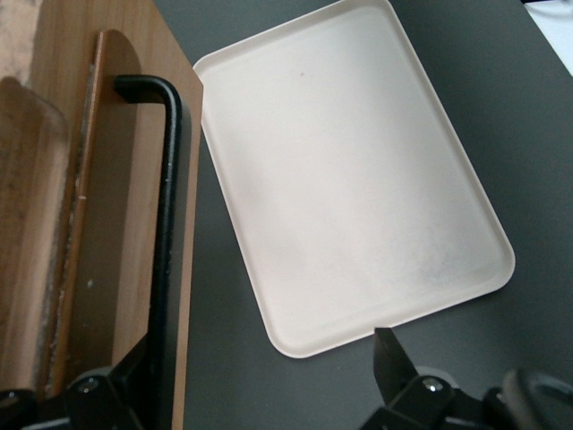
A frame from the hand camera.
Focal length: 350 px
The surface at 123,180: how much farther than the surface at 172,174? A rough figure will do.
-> 1 inch
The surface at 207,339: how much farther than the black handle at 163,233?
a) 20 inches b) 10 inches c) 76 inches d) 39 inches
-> b) 10 inches
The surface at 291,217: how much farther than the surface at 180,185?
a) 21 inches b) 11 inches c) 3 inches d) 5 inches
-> b) 11 inches
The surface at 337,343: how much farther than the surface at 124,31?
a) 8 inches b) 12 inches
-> a) 8 inches
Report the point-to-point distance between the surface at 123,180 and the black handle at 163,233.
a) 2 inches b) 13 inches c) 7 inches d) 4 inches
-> a) 2 inches
